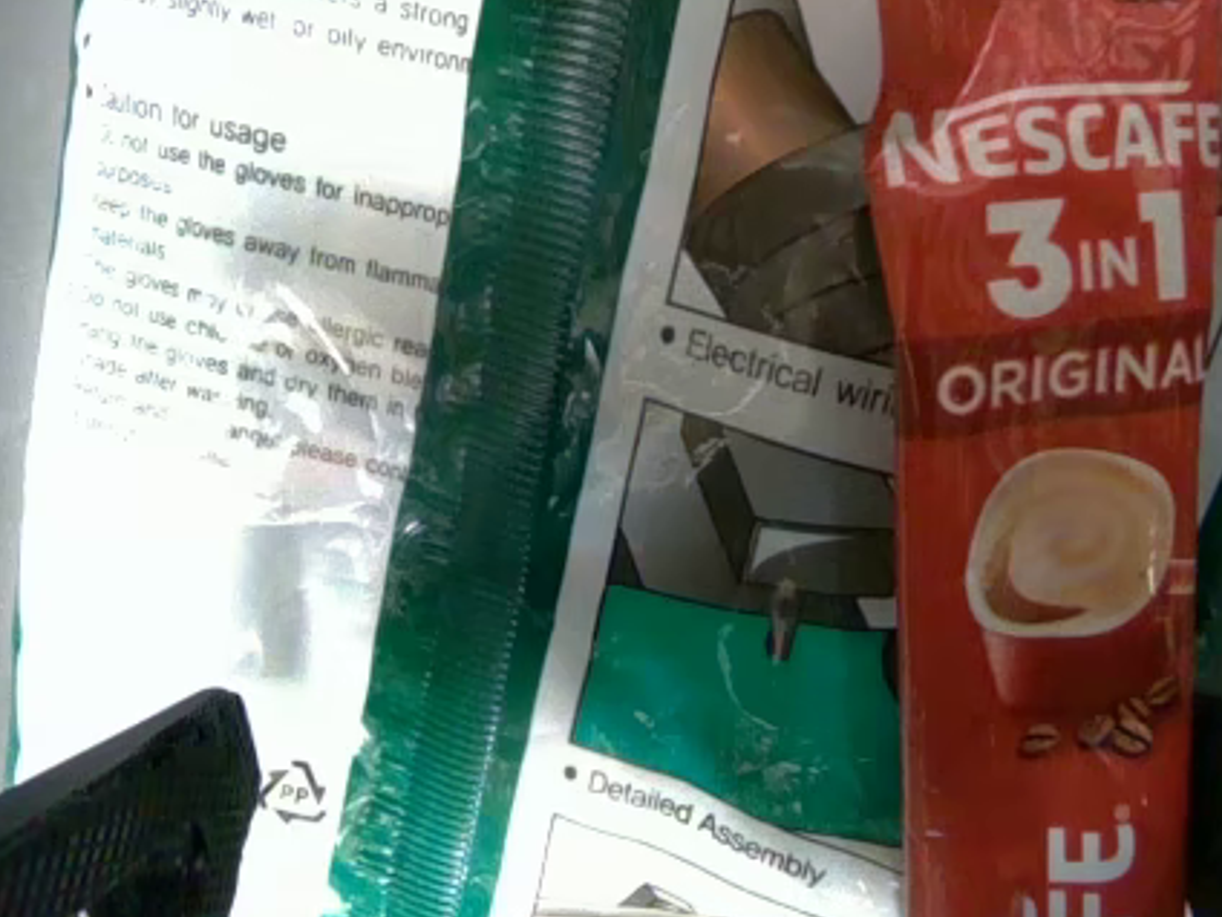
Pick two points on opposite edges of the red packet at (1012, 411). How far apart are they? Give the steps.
Physical size ≈ 2.3 cm
Opposite edges: (903, 410), (1197, 413)
Size in pixels = √((1197 - 903)² + (413 - 410)²) = 294 px
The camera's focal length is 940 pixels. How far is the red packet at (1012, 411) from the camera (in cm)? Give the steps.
Depth = focal length · physical size / size in pixels = 940 · 2.3 / 294 = 7.4 cm
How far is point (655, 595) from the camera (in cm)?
9.9
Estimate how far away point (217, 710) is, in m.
0.089
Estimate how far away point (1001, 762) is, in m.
0.077
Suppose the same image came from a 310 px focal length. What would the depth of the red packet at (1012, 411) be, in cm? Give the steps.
Depth = focal length · physical size / size in pixels = 310 · 2.3 / 294 = 2.4 cm
